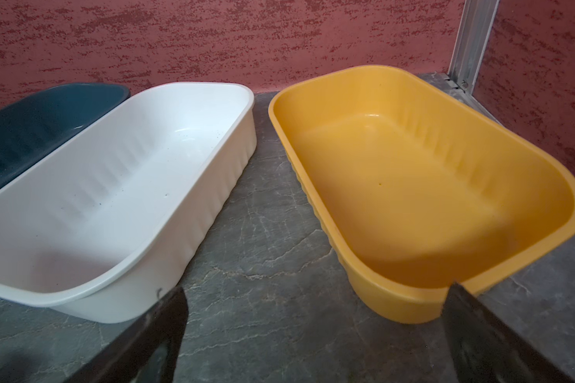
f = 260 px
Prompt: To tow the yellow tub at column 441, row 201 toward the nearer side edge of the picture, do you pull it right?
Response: yes

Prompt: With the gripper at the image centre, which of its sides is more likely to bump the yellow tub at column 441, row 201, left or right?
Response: right

